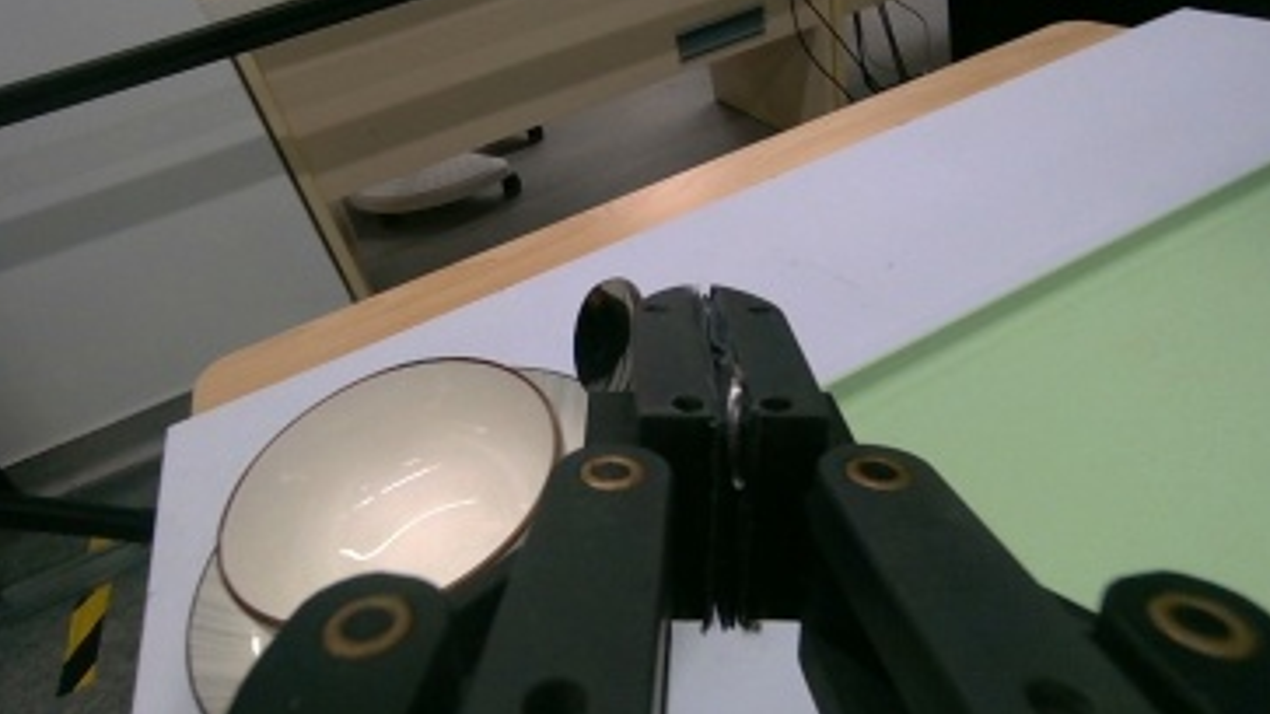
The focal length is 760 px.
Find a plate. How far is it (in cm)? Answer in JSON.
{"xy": [393, 484], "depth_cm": 29.1}
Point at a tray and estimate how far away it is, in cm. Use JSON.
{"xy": [1131, 407], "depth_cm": 29.9}
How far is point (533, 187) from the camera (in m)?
1.972
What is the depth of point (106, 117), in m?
1.174
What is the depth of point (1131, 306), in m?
0.344
